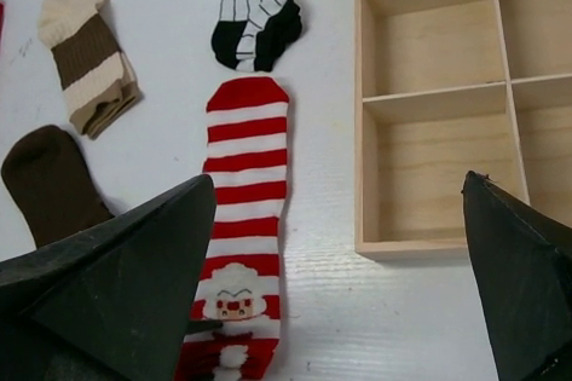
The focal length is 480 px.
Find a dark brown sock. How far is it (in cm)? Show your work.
Pixel: (46, 177)
Edge pixels: (16, 202), (86, 168)
Apparent size = √((86 − 16)² + (202 − 168)²) = 78 px
Real size ≈ 8.2 cm
Depth = focal length × real size / apparent size = 480 × 8.2 / 78 = 50.5 cm
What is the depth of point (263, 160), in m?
0.418
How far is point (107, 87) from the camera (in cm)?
49.8
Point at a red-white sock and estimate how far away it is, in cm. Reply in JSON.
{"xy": [237, 294], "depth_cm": 37.5}
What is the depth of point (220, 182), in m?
0.420
